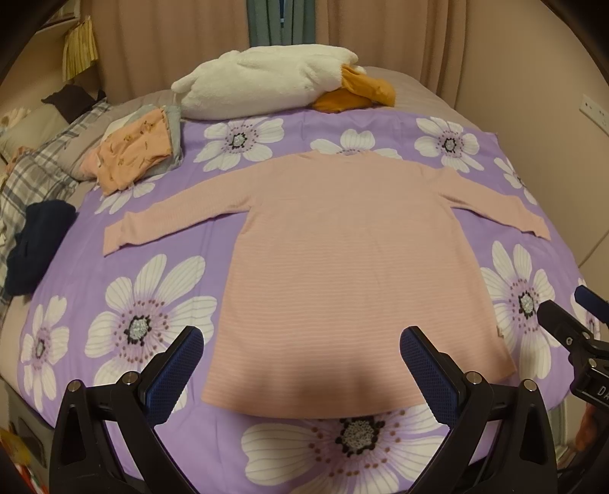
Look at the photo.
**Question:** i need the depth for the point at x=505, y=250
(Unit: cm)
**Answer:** about 32.0 centimeters

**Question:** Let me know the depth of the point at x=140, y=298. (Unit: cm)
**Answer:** about 29.2 centimeters

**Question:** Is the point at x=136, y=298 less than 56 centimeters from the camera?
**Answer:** yes

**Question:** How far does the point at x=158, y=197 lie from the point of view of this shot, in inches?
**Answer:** about 17.7 inches

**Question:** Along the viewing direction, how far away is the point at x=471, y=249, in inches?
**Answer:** about 12.5 inches

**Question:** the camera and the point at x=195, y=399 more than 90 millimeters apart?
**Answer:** yes

